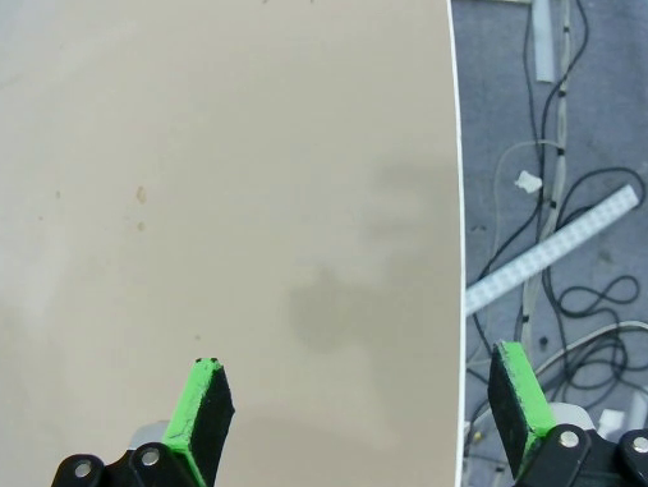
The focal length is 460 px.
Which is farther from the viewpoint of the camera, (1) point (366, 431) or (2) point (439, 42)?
(1) point (366, 431)

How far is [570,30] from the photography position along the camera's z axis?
3.472ft

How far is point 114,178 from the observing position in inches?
12.48

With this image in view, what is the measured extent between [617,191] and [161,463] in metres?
1.314

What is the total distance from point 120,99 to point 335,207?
0.591 feet

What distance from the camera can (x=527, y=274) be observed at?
1129 millimetres

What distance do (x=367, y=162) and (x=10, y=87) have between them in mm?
311

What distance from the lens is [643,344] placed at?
1106 mm

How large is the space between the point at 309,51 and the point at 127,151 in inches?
5.85

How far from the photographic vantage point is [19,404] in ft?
1.125

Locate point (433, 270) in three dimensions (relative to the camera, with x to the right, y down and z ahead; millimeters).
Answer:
(73, 18, 303)

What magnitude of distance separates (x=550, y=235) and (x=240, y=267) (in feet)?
3.386

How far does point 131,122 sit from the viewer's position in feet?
1.026

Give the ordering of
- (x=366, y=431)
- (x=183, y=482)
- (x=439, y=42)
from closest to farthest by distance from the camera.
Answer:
(x=183, y=482)
(x=439, y=42)
(x=366, y=431)

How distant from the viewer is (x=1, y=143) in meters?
0.324

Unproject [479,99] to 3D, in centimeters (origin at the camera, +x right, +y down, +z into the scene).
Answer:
(39.7, -37.5, 110.8)

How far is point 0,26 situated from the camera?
12.47 inches

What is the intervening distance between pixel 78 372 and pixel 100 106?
210 mm

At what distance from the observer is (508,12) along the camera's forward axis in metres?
1.074

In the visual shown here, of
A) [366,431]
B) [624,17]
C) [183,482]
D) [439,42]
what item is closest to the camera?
[183,482]

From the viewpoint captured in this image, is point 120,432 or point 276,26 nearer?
point 276,26

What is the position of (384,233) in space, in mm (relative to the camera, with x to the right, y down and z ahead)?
(40, -7, 304)
